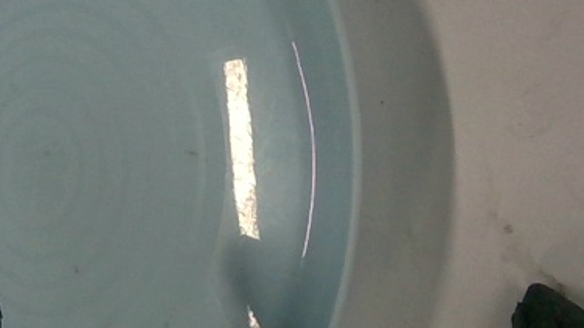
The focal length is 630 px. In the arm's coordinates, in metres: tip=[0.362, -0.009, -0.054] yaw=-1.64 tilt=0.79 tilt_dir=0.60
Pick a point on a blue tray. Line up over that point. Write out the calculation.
Blue tray: pixel (80, 147)
Where the gripper would land: (309, 285)
Error right in the image ≈ -0.061 m
Error up in the image ≈ 0.029 m
Image right, in the arm's axes = (cos(yaw), sin(yaw)) = (cos(-1.64), sin(-1.64)) = (-0.069, -0.998)
Image up, in the arm's axes = (-sin(yaw), cos(yaw)) = (0.998, -0.069)
Move = error right × image right + error up × image up = -0.061 × (-0.069, -0.998) + 0.029 × (0.998, -0.069) = (0.033, 0.059) m
Target = tip + move = (0.362, -0.009) + (0.033, 0.059) = (0.395, 0.050) m
Length of the move = √(0.033² + 0.059²) = 0.068 m
Lined up to begin with (within 0.02 m)? 0.068 ≥ 0.02, so no
